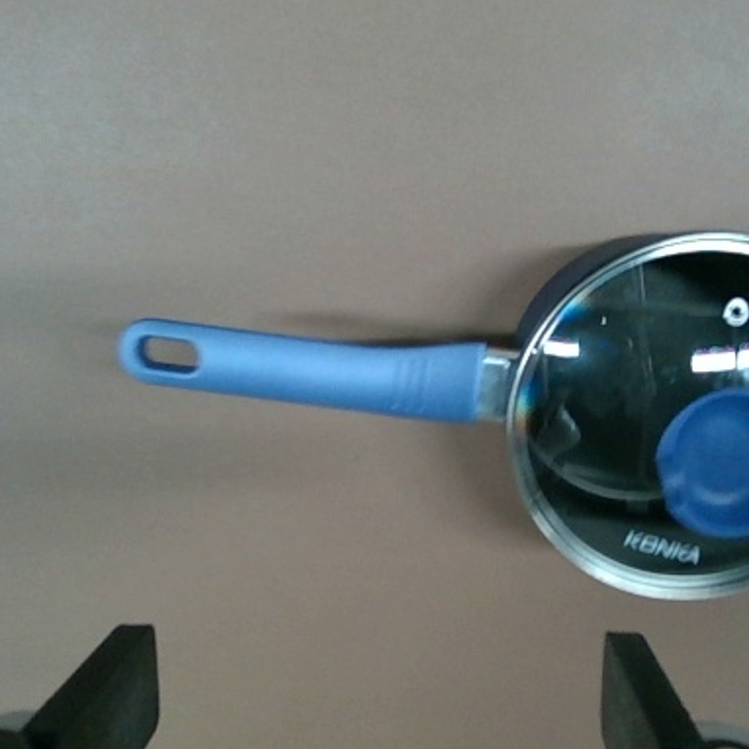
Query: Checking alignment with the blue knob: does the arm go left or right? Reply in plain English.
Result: With the gripper as reference, the blue knob sits to the right.
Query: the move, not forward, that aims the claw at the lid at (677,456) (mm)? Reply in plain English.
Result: In the wrist camera view, aligning the jaws with the lid at (677,456) takes a move of 108 mm right and 23 mm up.
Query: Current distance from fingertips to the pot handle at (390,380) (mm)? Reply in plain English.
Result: Straight-line range from the fingertips to the pot handle: 183 mm.
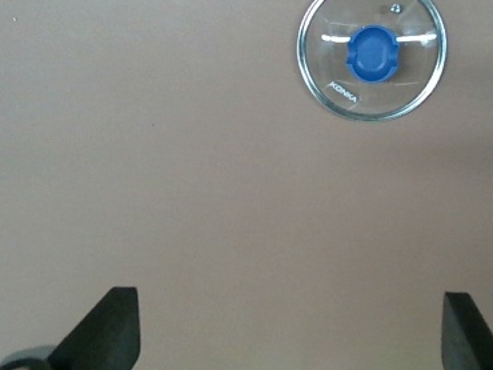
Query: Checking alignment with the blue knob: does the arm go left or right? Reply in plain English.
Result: With the gripper as reference, the blue knob sits to the right.
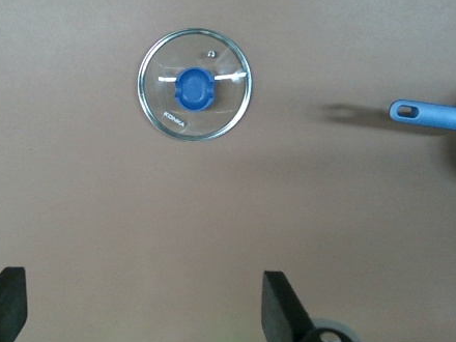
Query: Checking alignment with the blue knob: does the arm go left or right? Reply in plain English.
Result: With the gripper as reference, the blue knob sits to the right.
